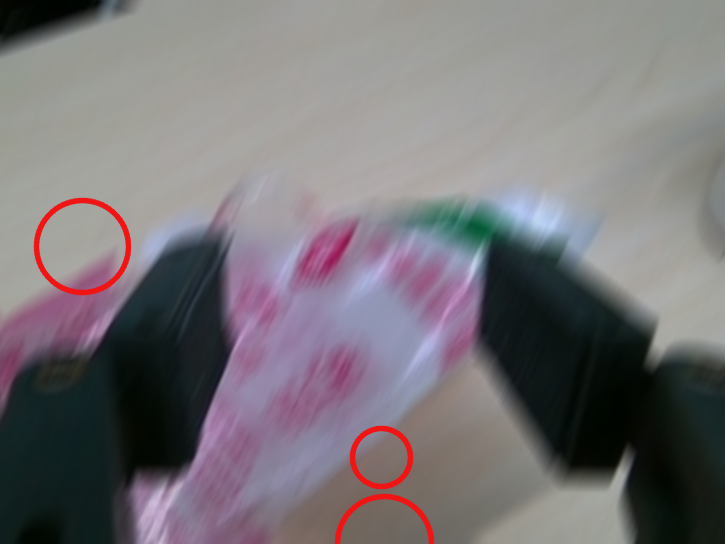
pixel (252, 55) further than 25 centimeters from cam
yes
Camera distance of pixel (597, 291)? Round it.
Somewhere near 9 centimeters.
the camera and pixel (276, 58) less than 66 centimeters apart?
yes
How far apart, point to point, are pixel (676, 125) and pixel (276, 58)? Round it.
Straight line: 25 centimeters.
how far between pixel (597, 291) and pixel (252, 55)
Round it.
It comes to 35 centimeters.
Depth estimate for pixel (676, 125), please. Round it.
29 centimeters.
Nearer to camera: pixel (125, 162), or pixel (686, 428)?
The closer one is pixel (686, 428).
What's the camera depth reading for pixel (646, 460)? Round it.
The depth is 7 centimeters.
